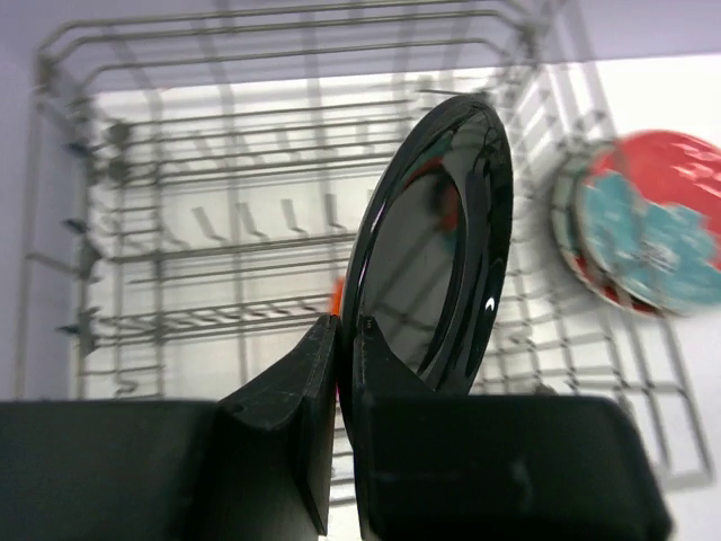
pixel (519,224) camera distance: 550mm
3D distance between the plate located at (434,248) and pixel (269,117): 443mm
viewer distance to pixel (330,351): 113mm
